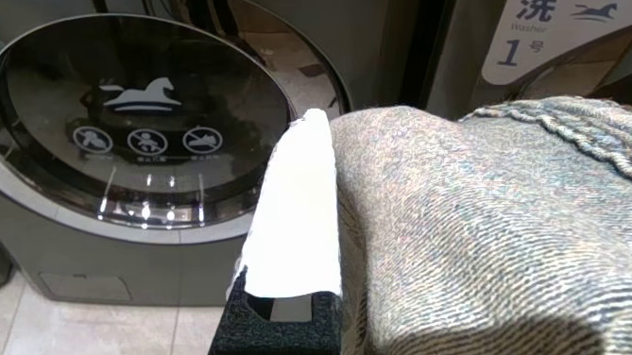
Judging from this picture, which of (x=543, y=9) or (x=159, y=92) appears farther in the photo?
(x=159, y=92)

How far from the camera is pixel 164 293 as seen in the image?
48.01 inches

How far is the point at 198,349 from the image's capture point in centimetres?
124.2

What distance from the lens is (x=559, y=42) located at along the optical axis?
661 mm

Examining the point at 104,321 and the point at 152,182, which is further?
the point at 104,321

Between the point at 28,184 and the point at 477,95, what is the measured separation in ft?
2.099

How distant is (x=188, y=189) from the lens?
93.3cm

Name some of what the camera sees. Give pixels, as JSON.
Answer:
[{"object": "blue-grey denim garment", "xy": [555, 266]}]

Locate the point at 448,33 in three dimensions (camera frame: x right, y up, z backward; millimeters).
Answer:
(152, 167, -703)

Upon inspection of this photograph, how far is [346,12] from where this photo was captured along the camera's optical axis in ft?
2.175

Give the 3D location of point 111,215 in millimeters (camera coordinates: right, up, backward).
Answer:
(-323, -59, -964)

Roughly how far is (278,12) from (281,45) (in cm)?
5.2

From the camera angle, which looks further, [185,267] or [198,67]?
[185,267]

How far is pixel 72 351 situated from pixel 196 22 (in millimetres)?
842

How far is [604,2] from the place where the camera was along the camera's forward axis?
0.614 meters

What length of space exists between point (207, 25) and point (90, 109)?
0.223 m

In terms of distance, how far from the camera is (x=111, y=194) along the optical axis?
0.932 meters

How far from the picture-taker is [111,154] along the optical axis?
0.860 m
